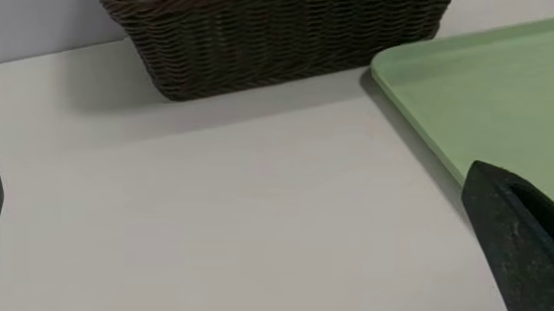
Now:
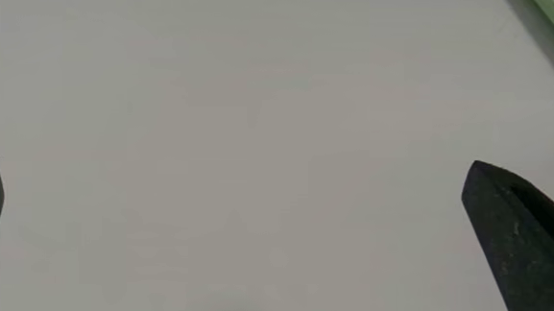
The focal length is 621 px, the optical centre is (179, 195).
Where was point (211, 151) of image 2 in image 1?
out of view
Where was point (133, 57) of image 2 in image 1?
[105, 251]
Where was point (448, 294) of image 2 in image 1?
out of view
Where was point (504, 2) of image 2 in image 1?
[404, 147]
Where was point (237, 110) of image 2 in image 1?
[196, 288]
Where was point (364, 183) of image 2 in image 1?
out of view
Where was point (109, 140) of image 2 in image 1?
out of view
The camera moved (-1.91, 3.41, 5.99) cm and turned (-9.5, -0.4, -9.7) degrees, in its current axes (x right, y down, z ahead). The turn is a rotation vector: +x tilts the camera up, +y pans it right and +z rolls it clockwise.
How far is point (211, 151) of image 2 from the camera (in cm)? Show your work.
Same point in image 1: out of view, so can't triangulate
Depth by eye ≈ 26.6 cm
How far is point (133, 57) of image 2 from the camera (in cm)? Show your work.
Same point in image 1: (105, 251)
Lens distortion: small
Corrected for the turn = (105, 251) rotated by (9.5, 0.4, 9.7) degrees = (110, 135)
Shift in y = 135 - 57 = 78 px
Pixels from centre = 135 - 195 = -60 px
Depth = (focal length * move down - pixels from centre * move ahead) / shift = (621 * 3.41 - (-60) * 5.99) / 78 = (2117.61 - (-359.4)) / 78 = 2477.01 / 78 = 31.8 cm
